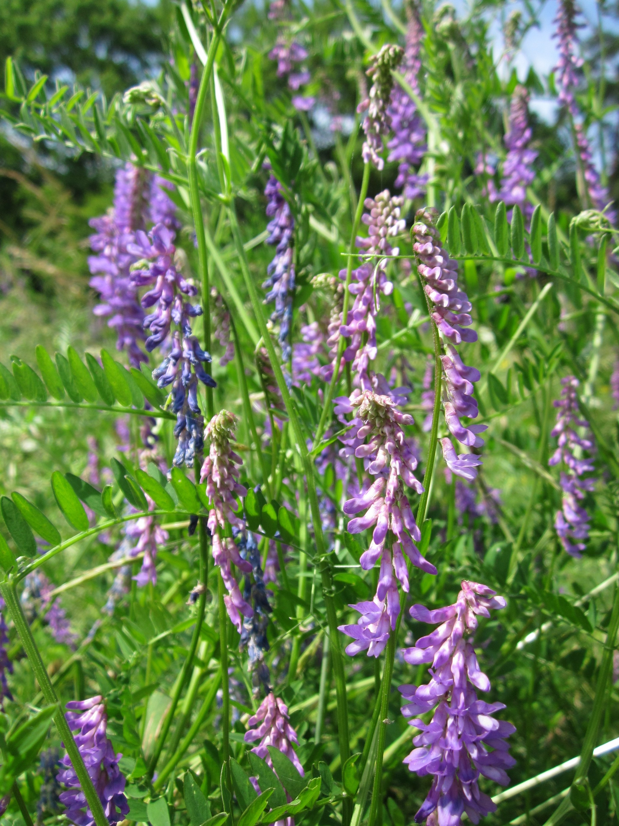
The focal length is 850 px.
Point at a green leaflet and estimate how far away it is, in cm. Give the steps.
Position in the image: (37, 520)
Opposite edges: (12, 493), (58, 544)
Apparent size = sqrt((58 - 12)^2 + (544 - 493)^2) = 69 px
Physical size: about 2.2 cm
Distance = focal length * physical size / apparent size = 850 * 2.2 / 69 = 27.1 cm
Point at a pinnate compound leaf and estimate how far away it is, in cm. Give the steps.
Position in the image: (536, 235)
Opposite edges: (536, 262), (537, 204)
Apparent size = sqrt((537 - 536)^2 + (262 - 204)^2) = 58 px
Physical size: about 2.1 cm
Distance = focal length * physical size / apparent size = 850 * 2.1 / 58 = 30.8 cm
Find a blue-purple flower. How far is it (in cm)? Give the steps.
Position in the image: (573, 468)
Opposite edges: (569, 376), (576, 557)
Apparent size = sqrt((576 - 569)^2 + (557 - 376)^2) = 181 px
Physical size: about 8.7 cm
Distance = focal length * physical size / apparent size = 850 * 8.7 / 181 = 40.9 cm
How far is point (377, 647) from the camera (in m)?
0.239
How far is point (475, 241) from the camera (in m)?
0.294
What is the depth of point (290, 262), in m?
0.361
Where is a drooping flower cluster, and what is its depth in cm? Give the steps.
Position in the image: (452, 335)
Opposite edges: (428, 208), (472, 478)
Apparent size = sqrt((472 - 428)^2 + (478 - 208)^2) = 274 px
Physical size: about 7.6 cm
Distance = focal length * physical size / apparent size = 850 * 7.6 / 274 = 23.6 cm
